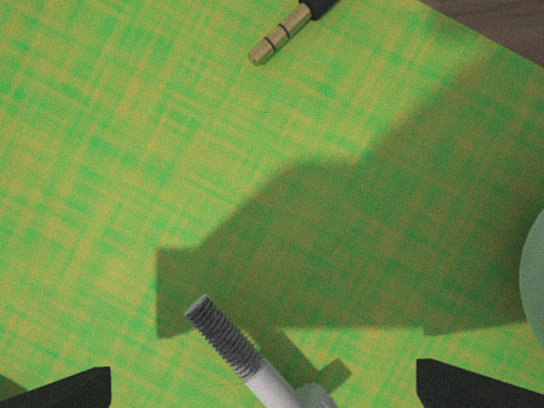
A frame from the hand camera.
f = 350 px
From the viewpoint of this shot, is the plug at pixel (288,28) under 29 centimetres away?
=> Yes.
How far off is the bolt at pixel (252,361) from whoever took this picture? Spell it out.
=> Thirteen centimetres.
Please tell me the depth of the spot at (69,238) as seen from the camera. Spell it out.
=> Fifteen centimetres.
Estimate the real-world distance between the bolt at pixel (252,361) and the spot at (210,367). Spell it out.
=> Three centimetres.
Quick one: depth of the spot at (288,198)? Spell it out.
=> Fifteen centimetres.
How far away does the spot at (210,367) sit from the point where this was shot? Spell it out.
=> Fifteen centimetres.
